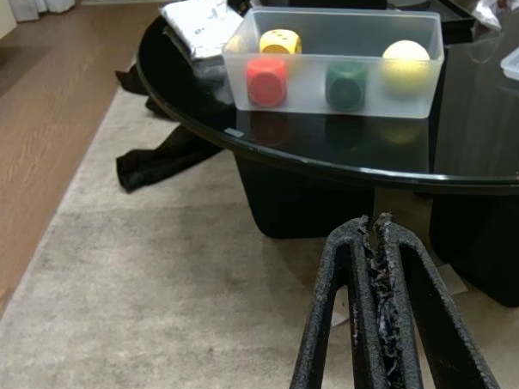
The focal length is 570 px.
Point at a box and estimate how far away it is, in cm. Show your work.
Position in the image: (337, 79)
Opposite edges: (224, 57), (440, 66)
Apparent span = √((440 − 224)² + (66 − 57)²) = 216 px
Actual span ≈ 24.8 cm
Depth = focal length × actual span / apparent span = 570 × 24.8 / 216 = 65.4 cm
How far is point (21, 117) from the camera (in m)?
1.61
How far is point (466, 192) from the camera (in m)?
0.58
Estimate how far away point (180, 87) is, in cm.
75.9
